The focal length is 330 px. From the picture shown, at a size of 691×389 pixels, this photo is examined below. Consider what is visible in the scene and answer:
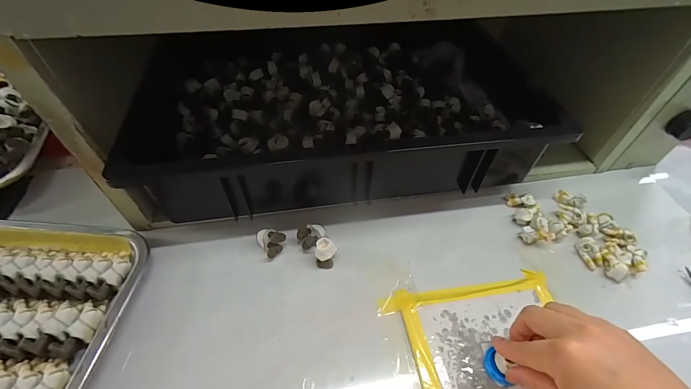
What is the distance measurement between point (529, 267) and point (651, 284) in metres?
0.12

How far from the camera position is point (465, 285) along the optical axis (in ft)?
1.08

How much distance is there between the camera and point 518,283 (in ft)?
1.07

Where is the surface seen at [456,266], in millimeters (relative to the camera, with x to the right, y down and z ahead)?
(117, 75, 341)

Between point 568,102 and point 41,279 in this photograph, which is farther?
point 568,102

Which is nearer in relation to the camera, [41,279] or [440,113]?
[41,279]

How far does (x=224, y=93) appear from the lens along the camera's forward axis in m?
0.44

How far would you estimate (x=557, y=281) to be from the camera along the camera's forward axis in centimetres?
32.9

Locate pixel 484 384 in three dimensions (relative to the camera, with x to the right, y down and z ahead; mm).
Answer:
(114, 156, 267)

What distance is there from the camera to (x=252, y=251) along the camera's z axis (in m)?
0.35

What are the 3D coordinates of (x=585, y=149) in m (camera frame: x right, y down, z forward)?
(0.324, -0.060, 0.436)

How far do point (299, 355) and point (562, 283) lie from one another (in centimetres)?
26.7

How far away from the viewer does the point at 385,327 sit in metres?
0.30

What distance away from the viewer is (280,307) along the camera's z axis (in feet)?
1.02

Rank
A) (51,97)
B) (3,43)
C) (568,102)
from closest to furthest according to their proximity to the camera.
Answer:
(3,43)
(51,97)
(568,102)

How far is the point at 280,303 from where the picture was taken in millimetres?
314

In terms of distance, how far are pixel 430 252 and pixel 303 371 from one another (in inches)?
6.71

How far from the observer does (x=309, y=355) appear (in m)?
0.28

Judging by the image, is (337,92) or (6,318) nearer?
(6,318)

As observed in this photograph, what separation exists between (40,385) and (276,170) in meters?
0.27

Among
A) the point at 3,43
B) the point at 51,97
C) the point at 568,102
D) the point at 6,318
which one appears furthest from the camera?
the point at 568,102

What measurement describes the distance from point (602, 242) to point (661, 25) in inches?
9.04

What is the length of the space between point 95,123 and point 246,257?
0.580ft
